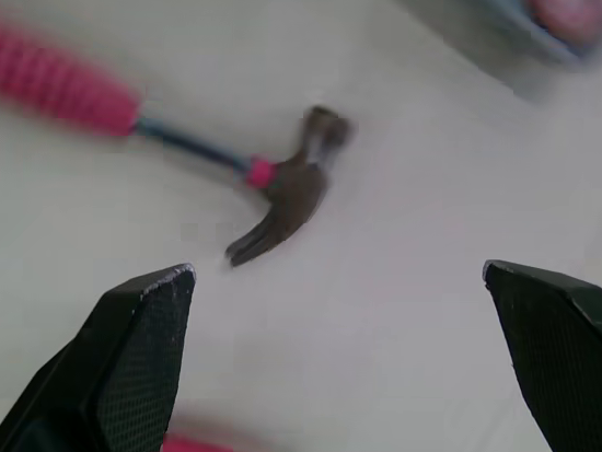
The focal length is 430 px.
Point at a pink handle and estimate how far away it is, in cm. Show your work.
Pixel: (0, 59)
Endpoints: (26, 105), (51, 48)
Size in the image = sqrt((51 - 26)^2 + (105 - 48)^2) = 62 px
Actual size ≈ 1.9 cm
Depth = focal length * actual size / size in the image = 430 * 1.9 / 62 = 13.2 cm
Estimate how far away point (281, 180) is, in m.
0.167
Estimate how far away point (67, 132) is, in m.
0.141
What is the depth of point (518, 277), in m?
0.087
